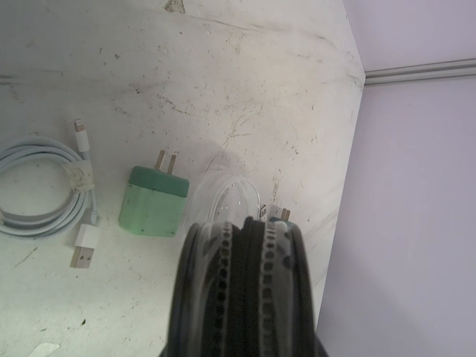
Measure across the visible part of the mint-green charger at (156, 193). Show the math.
Real size ≈ 4.5 cm
Opposite edges: (126, 186), (185, 201)
Apparent size = √((185 - 126)² + (201 - 186)²) = 61 px
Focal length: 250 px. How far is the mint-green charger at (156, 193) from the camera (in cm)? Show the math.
Distance = focal length · real size / apparent size = 250 · 4.5 / 61 = 18.4 cm
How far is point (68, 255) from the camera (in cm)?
16.5
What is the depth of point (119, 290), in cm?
19.7
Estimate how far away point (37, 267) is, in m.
0.15
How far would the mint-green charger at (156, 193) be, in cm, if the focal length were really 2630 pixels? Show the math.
Distance = focal length · real size / apparent size = 2630 · 4.5 / 61 = 194.0 cm
